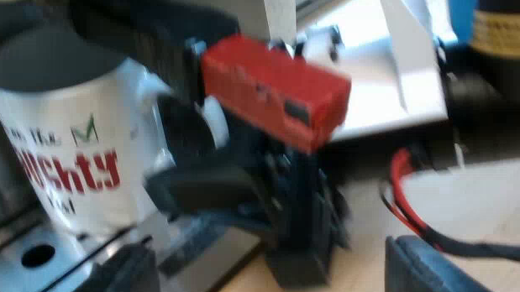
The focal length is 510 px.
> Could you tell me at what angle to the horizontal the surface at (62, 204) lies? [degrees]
90 deg.
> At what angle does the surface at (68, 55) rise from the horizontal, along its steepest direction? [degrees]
2 deg.
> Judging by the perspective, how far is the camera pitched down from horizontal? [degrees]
39 deg.
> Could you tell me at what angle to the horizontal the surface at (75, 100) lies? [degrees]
87 deg.
